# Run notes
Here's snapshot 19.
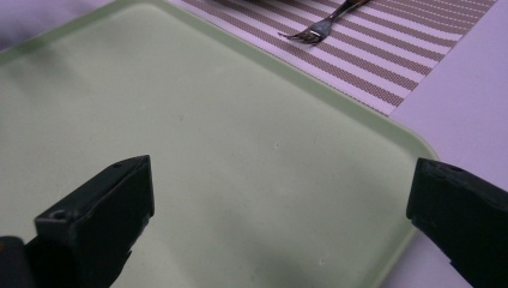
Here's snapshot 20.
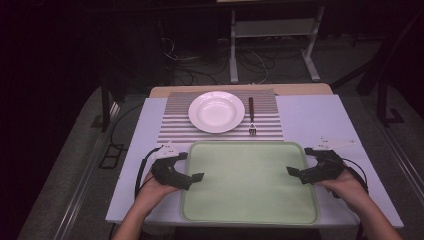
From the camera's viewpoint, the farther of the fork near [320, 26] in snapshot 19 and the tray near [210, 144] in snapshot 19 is the fork.
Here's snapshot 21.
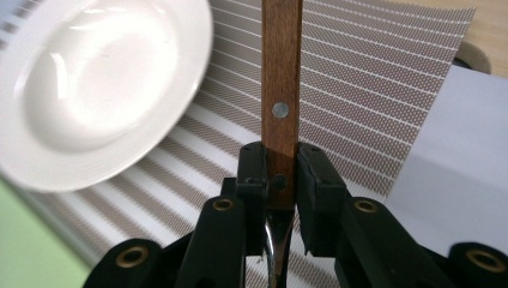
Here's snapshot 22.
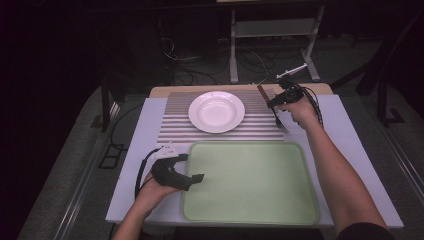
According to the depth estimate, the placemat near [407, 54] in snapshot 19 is 229 millimetres from the camera.
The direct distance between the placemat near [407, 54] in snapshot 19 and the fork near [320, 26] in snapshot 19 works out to 84 millimetres.
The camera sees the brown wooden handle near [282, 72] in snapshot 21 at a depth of 86 millimetres.
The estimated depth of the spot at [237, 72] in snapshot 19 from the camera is 230 millimetres.
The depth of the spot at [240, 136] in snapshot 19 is 191 millimetres.
